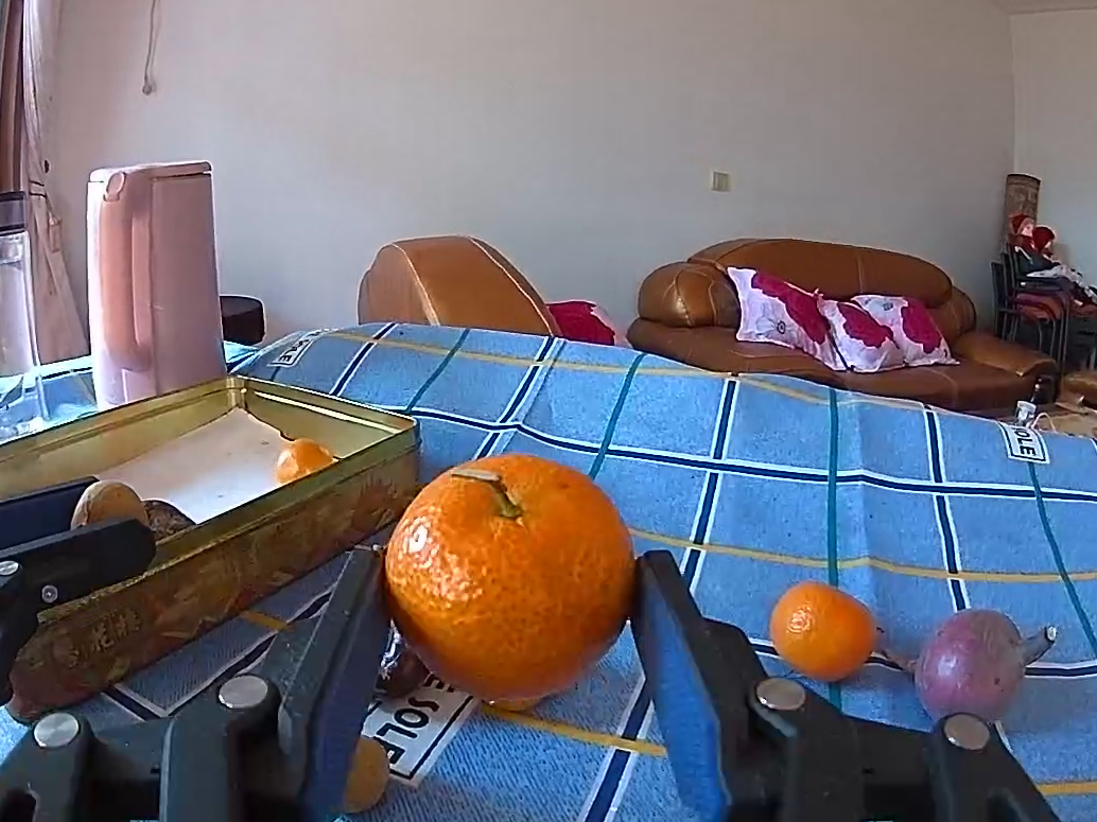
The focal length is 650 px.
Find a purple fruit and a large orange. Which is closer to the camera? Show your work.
Purple fruit: at (970, 665), depth ≈ 18.4 cm
Large orange: at (508, 587), depth ≈ 9.9 cm
Comparison: 9.9 < 18.4
Closer: large orange
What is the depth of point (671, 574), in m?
0.106
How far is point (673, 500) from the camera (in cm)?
38.8
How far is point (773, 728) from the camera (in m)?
0.069
